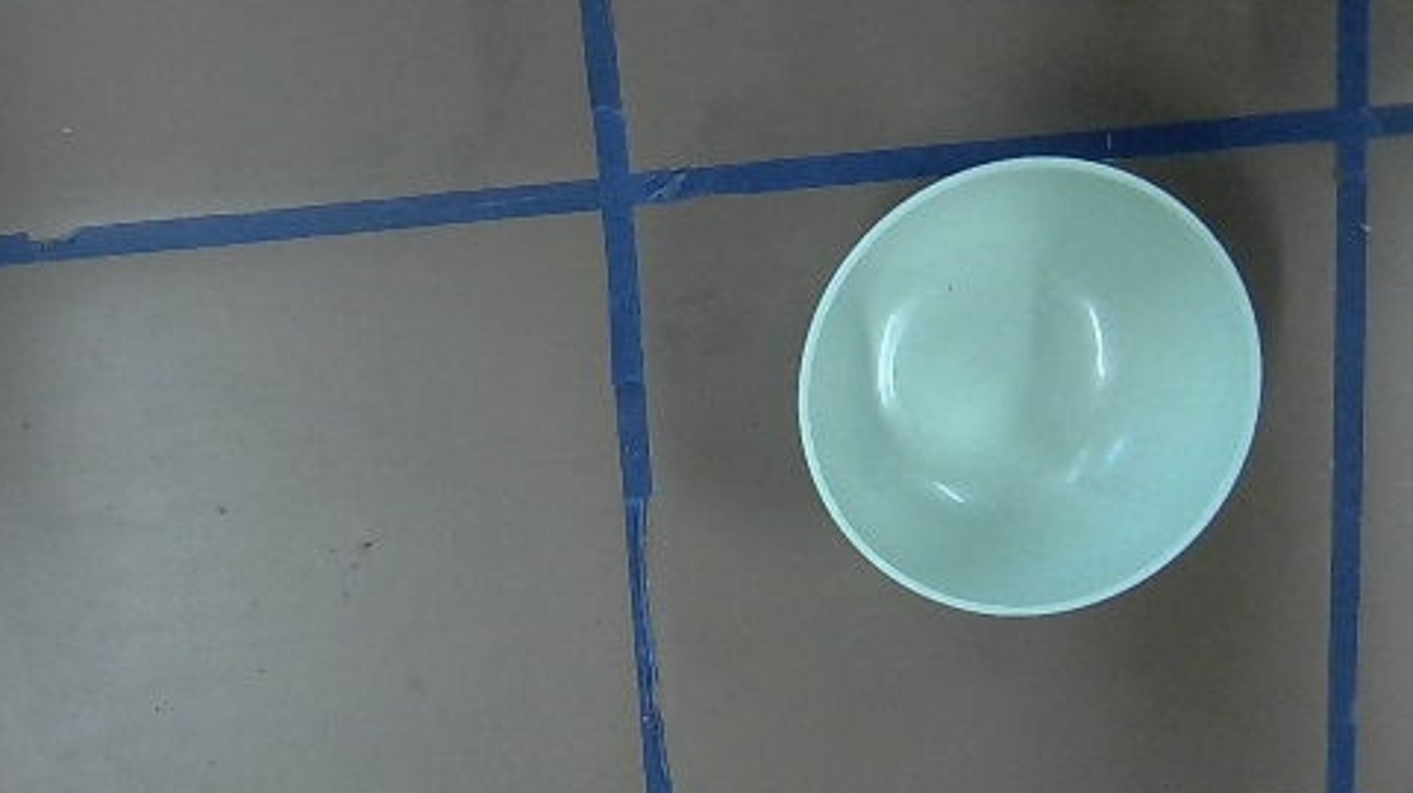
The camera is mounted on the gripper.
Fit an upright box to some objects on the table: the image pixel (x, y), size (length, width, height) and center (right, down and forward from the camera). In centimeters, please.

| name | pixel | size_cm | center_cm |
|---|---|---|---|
| light green bowl | [1029, 386] | [13.2, 12.8, 5.1] | [9.4, -0.3, 43.9] |

